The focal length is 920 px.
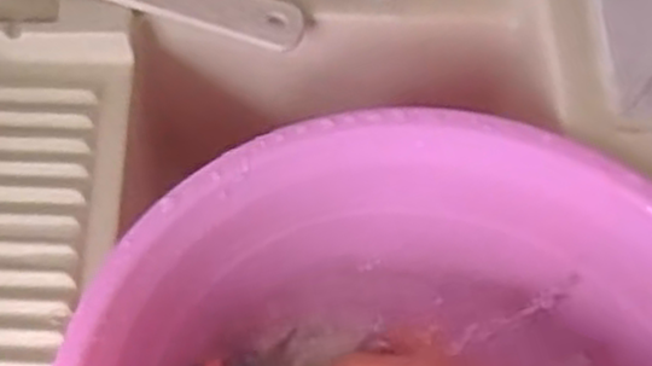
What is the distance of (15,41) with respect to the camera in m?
0.517

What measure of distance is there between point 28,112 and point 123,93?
57 millimetres

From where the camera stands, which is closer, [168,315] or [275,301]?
[168,315]

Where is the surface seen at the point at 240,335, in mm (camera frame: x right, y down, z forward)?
(-51, 89, 544)

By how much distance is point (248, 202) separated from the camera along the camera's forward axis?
0.487 meters

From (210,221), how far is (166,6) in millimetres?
138

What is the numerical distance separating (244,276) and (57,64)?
0.166m

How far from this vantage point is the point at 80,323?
0.438m

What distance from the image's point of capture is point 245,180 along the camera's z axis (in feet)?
1.585

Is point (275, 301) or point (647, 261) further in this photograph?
point (275, 301)

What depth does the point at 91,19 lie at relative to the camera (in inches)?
20.60

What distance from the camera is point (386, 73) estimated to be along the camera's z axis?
1.957 ft

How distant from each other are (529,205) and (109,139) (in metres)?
0.229

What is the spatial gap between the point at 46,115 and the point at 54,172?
3.7 cm

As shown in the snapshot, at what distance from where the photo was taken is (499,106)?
60.1 cm

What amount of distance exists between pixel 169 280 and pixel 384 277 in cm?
15.2

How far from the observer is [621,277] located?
0.509 meters

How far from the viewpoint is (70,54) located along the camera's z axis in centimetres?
52.1

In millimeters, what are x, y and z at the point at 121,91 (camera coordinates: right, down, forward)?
(-119, -53, 527)

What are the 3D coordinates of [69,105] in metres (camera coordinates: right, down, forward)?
(-0.147, -0.044, 0.516)
